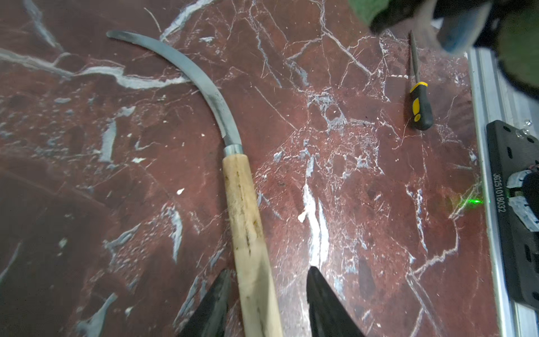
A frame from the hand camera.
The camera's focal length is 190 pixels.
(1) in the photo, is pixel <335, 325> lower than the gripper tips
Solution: Yes.
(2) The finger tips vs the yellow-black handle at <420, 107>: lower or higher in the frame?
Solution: Lower.
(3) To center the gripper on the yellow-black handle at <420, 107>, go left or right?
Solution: Right.
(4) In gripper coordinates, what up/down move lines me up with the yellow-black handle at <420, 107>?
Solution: 4.9cm up.
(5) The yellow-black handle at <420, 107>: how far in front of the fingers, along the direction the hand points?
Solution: 15.9cm.
